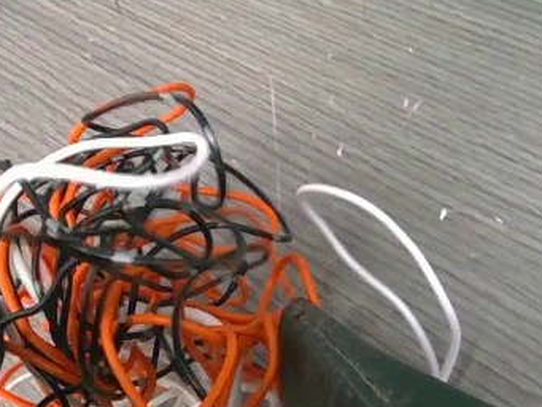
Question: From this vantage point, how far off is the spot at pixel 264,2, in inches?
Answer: Roughly 9.2 in

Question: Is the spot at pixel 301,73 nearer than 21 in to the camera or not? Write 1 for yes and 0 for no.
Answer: 1

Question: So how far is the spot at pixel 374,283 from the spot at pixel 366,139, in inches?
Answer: Roughly 1.7 in

